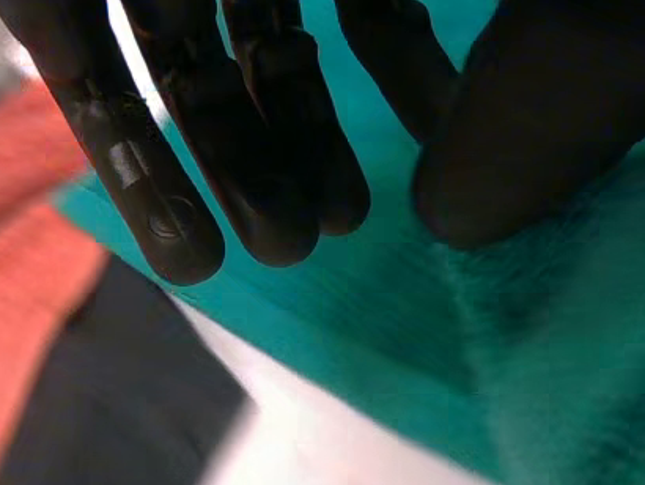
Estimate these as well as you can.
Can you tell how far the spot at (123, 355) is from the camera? 229 mm
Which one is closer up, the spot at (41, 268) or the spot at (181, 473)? The spot at (181, 473)
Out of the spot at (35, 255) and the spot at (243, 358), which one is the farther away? The spot at (35, 255)
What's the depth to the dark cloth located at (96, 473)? 213 mm
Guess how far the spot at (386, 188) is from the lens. 217 mm
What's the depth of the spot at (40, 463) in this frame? 214 mm
